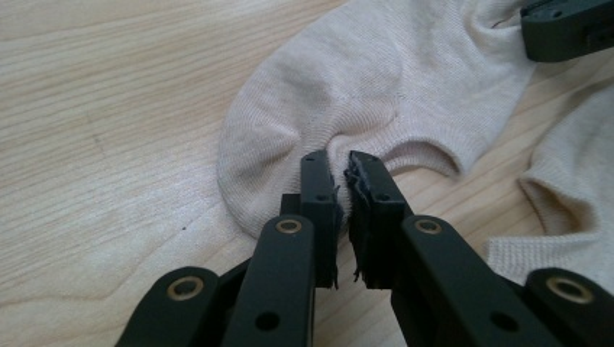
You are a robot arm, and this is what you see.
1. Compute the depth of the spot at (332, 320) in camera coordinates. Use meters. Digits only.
0.10
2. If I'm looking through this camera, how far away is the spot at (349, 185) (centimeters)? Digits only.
9
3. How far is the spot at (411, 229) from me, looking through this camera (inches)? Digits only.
3
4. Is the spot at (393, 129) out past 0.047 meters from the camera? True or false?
True.
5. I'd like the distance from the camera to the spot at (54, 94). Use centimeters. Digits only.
11
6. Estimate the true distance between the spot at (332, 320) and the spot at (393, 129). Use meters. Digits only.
0.07
